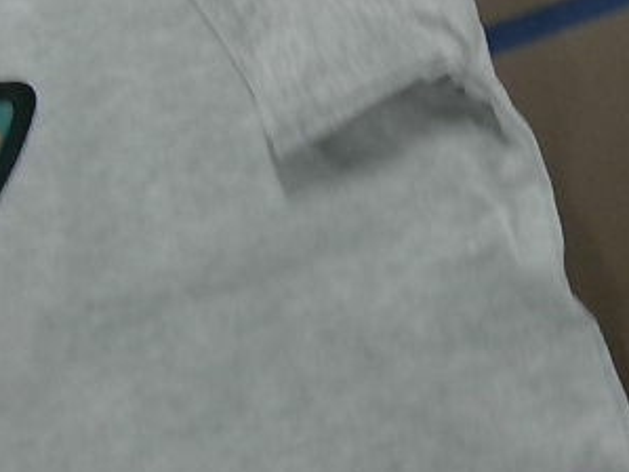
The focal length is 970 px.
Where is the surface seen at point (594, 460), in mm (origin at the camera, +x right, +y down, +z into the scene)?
(76, 61, 270)

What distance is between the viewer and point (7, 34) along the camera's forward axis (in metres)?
0.337

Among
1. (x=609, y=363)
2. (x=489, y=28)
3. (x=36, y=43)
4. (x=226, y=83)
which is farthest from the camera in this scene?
(x=36, y=43)

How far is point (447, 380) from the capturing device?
11.12 inches

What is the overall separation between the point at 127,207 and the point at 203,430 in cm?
7.4

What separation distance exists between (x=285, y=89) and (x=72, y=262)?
8.9cm

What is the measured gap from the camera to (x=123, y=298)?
12.26 inches

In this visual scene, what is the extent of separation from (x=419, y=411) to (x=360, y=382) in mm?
19

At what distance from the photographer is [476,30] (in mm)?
283

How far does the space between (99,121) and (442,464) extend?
0.153 metres

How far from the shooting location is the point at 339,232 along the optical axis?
29.6 centimetres

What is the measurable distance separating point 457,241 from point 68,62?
0.477 ft

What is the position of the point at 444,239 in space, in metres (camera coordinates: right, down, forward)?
(0.038, 0.001, 0.287)

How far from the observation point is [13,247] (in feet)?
1.066

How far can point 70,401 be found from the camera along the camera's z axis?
0.310 meters

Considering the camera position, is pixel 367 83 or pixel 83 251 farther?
pixel 83 251

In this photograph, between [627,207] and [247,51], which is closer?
[627,207]

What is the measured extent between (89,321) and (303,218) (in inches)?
2.96

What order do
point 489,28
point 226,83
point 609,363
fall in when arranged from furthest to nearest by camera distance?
1. point 226,83
2. point 489,28
3. point 609,363

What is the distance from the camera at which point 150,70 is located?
0.320 m

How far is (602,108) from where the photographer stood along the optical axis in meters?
0.279

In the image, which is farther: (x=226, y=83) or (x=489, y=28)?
(x=226, y=83)

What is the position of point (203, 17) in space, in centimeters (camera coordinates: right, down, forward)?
(-3.7, -7.2, 31.8)
